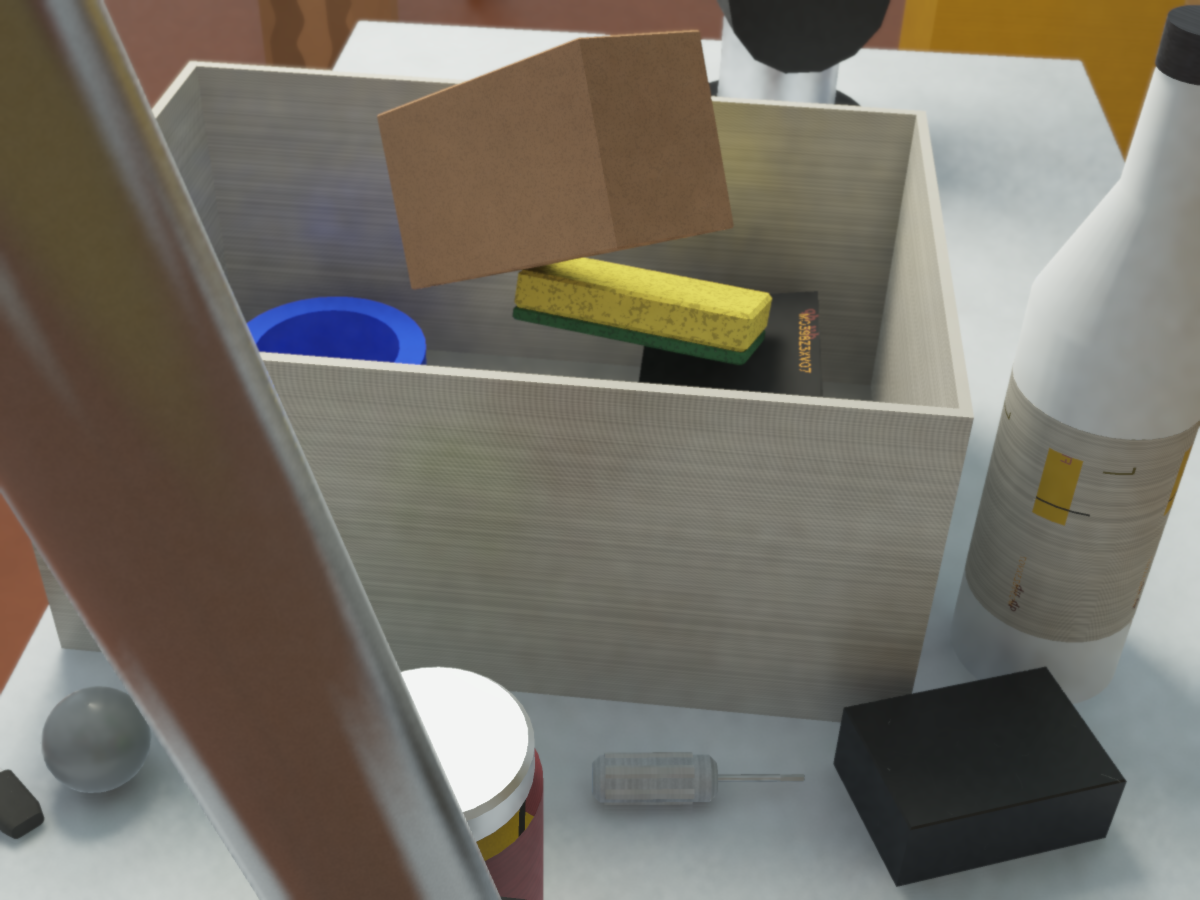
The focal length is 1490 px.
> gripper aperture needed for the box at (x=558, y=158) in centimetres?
8.3
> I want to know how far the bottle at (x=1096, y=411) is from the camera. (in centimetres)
56.6
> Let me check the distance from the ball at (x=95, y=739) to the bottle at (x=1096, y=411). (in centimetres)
41.0
